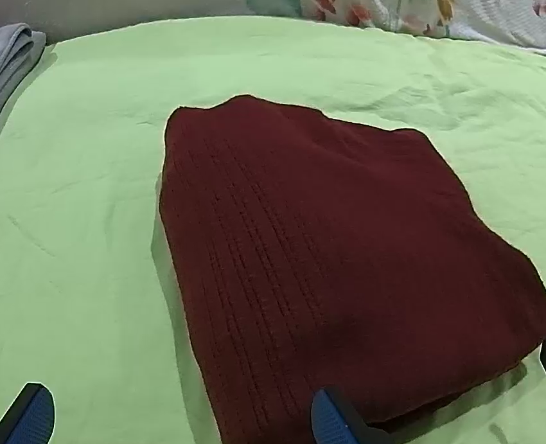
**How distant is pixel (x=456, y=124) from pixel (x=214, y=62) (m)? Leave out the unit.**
0.304

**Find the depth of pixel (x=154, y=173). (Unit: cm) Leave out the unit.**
34.8

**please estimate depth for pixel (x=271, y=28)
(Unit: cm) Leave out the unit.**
51.8

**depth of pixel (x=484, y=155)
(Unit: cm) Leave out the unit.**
41.0

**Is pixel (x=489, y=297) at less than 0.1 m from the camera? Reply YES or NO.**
NO

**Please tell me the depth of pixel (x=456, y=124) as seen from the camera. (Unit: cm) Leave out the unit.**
45.1

